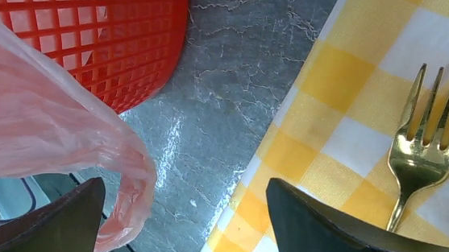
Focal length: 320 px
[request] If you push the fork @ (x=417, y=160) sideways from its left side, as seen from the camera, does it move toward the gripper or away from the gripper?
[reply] away from the gripper
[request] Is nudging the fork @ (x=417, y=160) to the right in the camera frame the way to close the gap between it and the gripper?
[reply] no
